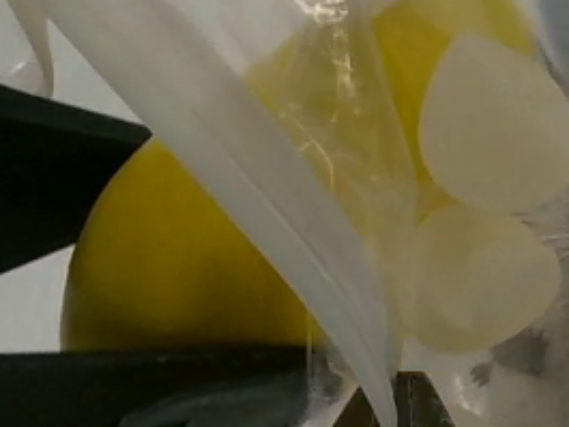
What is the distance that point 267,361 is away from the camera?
141mm

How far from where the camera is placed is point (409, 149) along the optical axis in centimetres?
14.9

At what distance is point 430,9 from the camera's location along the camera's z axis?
15.4 cm

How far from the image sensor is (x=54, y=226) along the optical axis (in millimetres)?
180

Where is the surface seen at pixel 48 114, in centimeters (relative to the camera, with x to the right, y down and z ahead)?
(-4.2, -1.8, 16.4)

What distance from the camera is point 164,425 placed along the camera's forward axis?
0.405 ft

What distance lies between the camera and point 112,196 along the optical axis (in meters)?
0.154

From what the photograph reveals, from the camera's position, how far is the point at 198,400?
127 mm

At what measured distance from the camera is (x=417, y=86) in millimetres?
150

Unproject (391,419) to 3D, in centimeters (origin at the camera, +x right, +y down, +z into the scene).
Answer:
(1.5, 2.9, 11.7)

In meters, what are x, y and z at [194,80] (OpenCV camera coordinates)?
(-0.012, -0.018, 0.123)

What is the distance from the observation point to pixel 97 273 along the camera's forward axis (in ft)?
0.497
